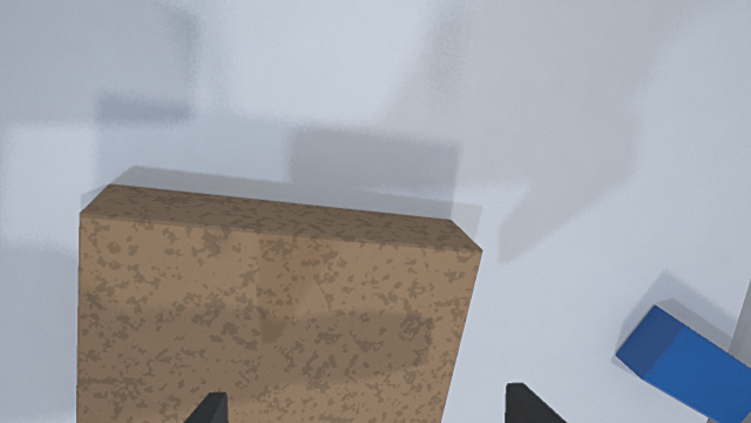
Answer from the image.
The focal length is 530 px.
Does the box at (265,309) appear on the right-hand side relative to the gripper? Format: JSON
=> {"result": false}
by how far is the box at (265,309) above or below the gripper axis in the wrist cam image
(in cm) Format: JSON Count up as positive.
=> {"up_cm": 1.5}
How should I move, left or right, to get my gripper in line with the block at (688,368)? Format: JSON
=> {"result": "right"}
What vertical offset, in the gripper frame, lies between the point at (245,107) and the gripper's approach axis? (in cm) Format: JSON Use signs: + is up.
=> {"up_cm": 7.3}
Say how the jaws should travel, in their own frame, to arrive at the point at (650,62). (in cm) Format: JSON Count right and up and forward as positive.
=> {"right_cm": 10.2, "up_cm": 8.9, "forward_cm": 7.0}
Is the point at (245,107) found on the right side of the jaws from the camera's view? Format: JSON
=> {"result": false}
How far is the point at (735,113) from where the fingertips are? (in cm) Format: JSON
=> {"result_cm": 17.8}
